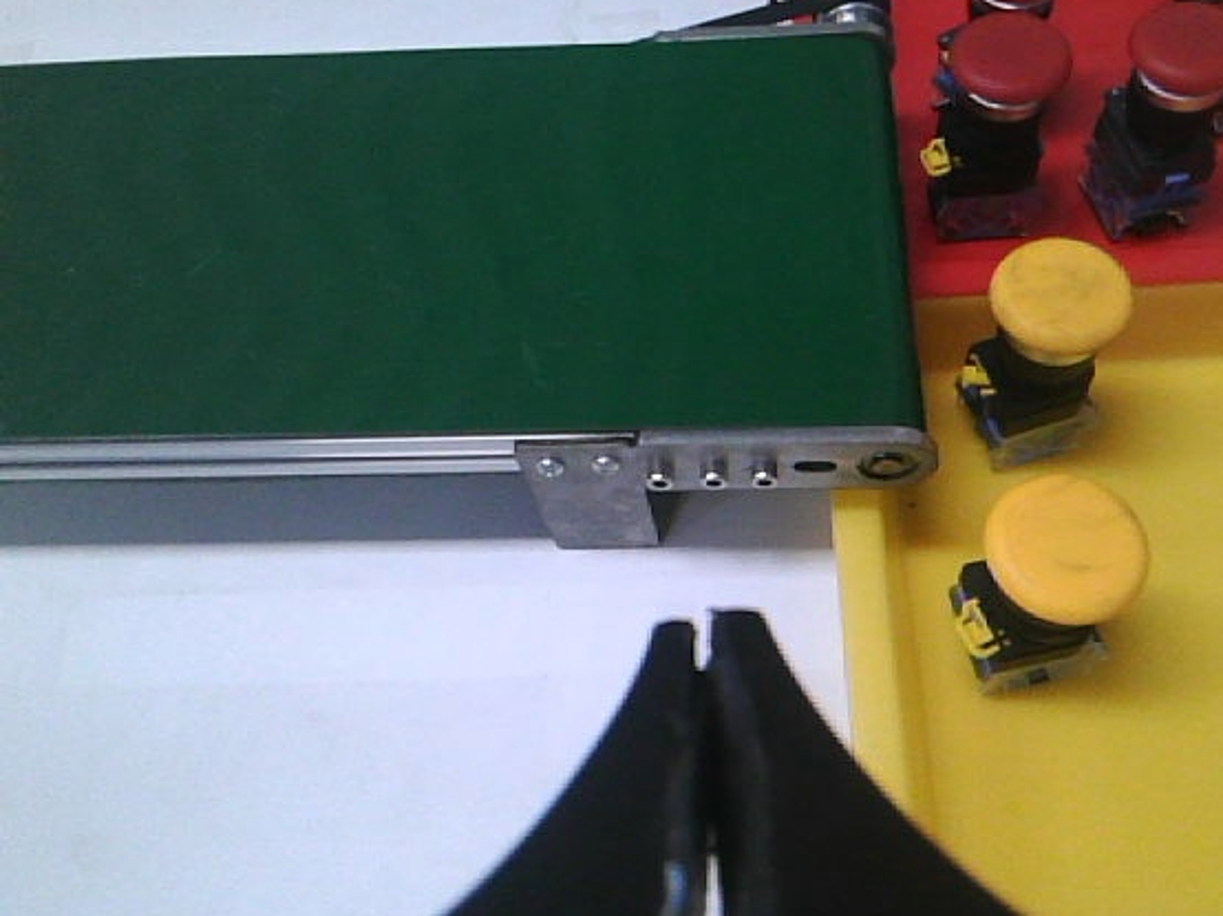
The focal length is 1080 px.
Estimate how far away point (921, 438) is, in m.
0.29
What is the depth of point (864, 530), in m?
0.32
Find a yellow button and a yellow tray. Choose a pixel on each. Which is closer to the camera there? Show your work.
Yellow button: pixel (1067, 546), depth ~ 26.2 cm
Yellow tray: pixel (1204, 795), depth ~ 30.3 cm
Depths: 26.2 < 30.3
Answer: yellow button
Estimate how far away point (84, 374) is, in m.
0.31
